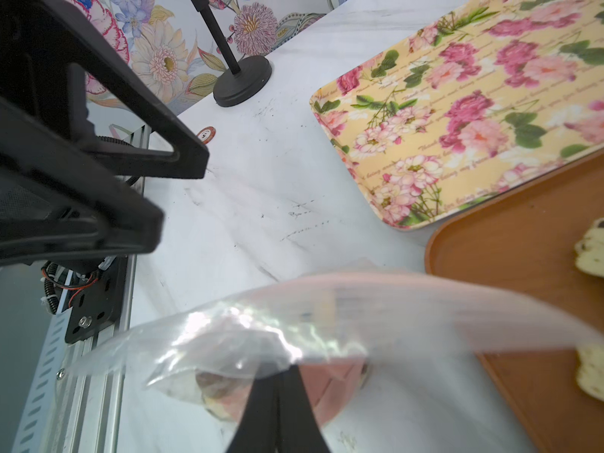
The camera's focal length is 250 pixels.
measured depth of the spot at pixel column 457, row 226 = 7.3 inches.
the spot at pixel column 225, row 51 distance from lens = 15.3 inches.
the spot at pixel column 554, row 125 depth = 8.1 inches.
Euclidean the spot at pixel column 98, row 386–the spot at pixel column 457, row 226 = 13.1 inches.
